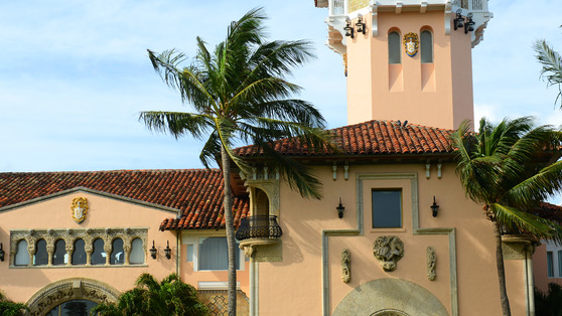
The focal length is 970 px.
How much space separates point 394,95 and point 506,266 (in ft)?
38.0

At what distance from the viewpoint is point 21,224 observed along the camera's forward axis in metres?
36.2

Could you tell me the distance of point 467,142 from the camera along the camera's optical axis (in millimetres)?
27904

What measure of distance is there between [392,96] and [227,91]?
11752 millimetres

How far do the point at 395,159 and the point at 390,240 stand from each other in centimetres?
236

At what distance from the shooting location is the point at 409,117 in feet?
126

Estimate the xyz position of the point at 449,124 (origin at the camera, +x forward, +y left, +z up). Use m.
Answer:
(38.25, -6.51, 1.32)

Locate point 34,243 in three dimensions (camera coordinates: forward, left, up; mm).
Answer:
(35993, 9231, -3203)

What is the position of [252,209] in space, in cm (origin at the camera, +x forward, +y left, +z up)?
(2990, 89, -159)

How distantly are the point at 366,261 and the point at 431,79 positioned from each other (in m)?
12.1

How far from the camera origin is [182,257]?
35404 millimetres

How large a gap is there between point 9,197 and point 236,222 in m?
10.0

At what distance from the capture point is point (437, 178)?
29135 millimetres

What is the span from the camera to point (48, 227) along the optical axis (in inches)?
1421

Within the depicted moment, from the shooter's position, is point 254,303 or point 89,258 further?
point 89,258

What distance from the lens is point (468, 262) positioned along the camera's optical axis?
28.7 meters

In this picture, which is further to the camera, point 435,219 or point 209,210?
point 209,210

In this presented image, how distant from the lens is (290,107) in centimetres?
2900

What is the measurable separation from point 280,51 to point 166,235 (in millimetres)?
9851

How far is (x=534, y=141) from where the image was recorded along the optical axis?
26.4m

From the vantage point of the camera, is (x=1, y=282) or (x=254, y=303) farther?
(x=1, y=282)
